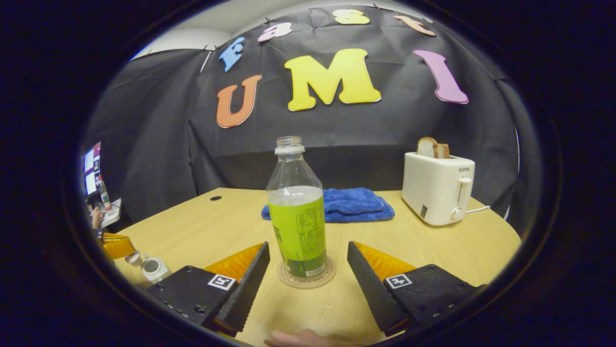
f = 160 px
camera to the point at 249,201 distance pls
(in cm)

Maybe 56 cm.

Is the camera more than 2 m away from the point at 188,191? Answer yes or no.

No.

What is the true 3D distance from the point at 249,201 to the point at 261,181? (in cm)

That's roughly 16 cm.

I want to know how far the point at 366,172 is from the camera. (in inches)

The camera is 20 in from the point at 366,172.

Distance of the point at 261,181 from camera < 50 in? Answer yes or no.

Yes.

